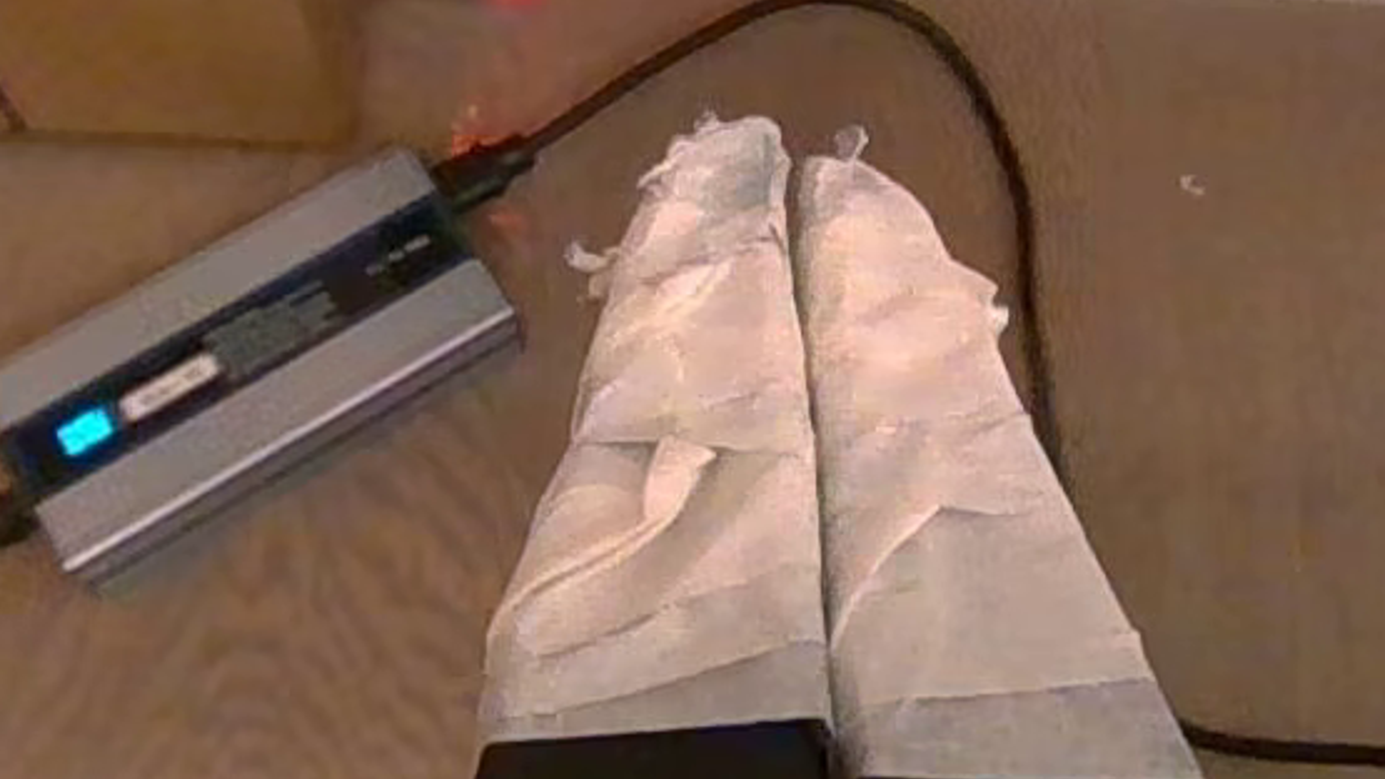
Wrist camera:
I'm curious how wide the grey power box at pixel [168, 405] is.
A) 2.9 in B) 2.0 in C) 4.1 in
C
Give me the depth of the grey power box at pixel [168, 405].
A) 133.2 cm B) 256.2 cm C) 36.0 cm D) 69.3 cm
D
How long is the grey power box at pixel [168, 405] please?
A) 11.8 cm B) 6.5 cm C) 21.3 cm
C
